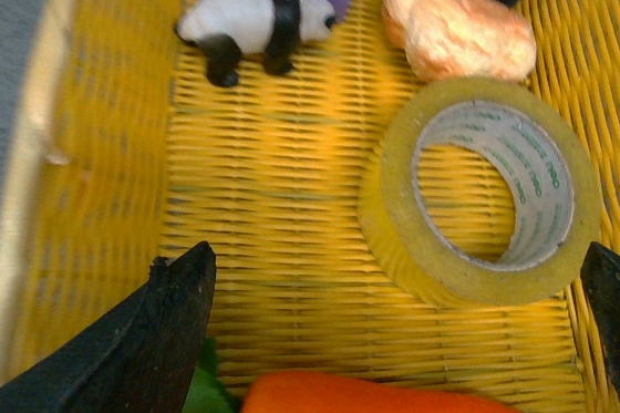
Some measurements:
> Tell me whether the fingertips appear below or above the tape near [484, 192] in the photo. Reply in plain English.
In the photo, the fingertips are below the tape near [484, 192].
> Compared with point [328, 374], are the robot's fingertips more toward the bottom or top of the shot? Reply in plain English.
The robot's fingertips are nearer the top of the shot than point [328, 374].
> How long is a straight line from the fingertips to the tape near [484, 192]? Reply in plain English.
The tape near [484, 192] is 16.9 centimeters away.
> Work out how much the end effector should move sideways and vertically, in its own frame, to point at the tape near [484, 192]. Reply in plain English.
Move 6.6 centimeters right and 6.8 centimeters down.
